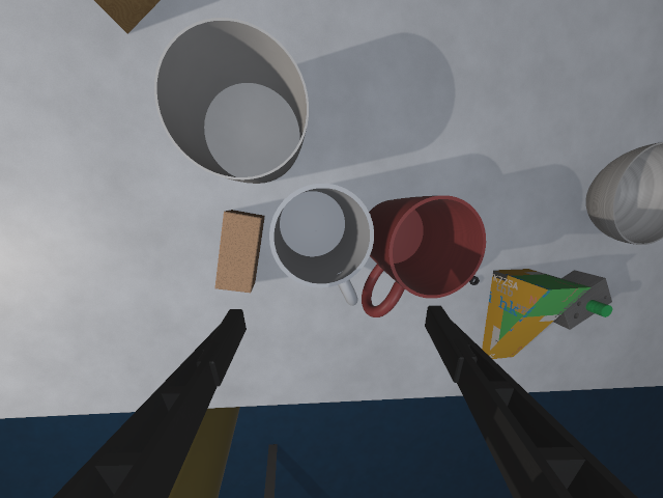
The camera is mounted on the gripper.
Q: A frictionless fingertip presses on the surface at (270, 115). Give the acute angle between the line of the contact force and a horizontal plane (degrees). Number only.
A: 90
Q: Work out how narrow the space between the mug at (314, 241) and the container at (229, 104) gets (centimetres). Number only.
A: 1.8
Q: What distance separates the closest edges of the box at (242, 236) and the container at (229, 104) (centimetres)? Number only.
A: 2.7
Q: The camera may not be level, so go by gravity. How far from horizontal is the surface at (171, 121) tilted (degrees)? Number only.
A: 90
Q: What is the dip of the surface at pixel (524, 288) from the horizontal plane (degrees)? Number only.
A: 90
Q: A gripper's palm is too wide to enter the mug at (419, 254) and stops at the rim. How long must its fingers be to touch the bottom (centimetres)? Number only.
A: 8.3
